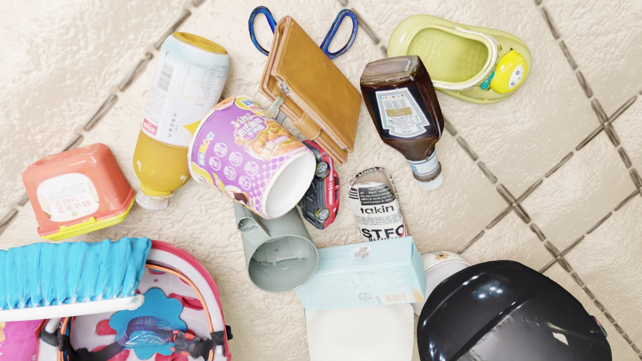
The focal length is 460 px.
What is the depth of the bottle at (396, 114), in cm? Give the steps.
Endpoints: (385, 58), (434, 188)
Real size ≈ 17.0 cm
Apparent size = √((434 - 385)² + (188 - 58)²) = 139 px
Depth = focal length × real size / apparent size = 460 × 17.0 / 139 = 56.3 cm
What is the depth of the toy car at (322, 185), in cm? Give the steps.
Endpoints: (321, 147), (316, 228)
Real size ≈ 10.0 cm
Apparent size = √((321 - 316)² + (228 - 147)²) = 81 px
Depth = focal length × real size / apparent size = 460 × 10.0 / 81 = 56.8 cm
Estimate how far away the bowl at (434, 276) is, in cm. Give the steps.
Endpoints: (415, 313), (468, 262)
Real size ≈ 11.3 cm
Apparent size = √((468 - 415)² + (313 - 262)²) = 74 px
Depth = focal length × real size / apparent size = 460 × 11.3 / 74 = 70.2 cm
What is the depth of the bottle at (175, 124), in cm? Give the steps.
Endpoints: (201, 37), (153, 210)
Real size ≈ 18.8 cm
Apparent size = √((201 - 153)² + (210 - 37)²) = 180 px
Depth = focal length × real size / apparent size = 460 × 18.8 / 180 = 48.0 cm
